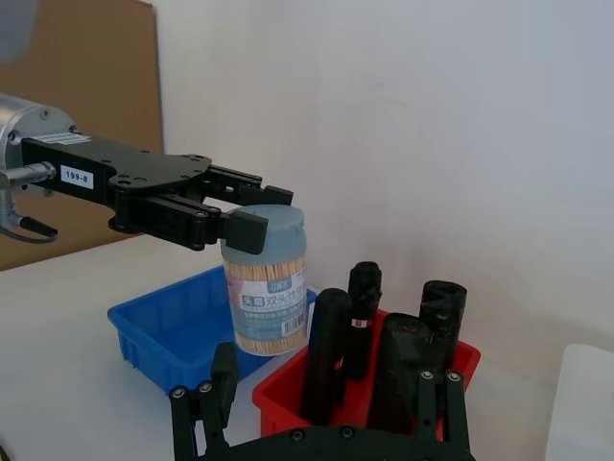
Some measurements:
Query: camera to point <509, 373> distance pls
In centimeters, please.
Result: 54.1cm.
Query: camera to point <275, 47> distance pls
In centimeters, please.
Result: 65.3cm.
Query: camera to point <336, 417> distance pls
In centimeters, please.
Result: 44.3cm.
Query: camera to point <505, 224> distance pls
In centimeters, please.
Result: 50.3cm.
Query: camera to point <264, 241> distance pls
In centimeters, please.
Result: 19.4cm.
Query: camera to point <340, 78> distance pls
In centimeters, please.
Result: 59.6cm.
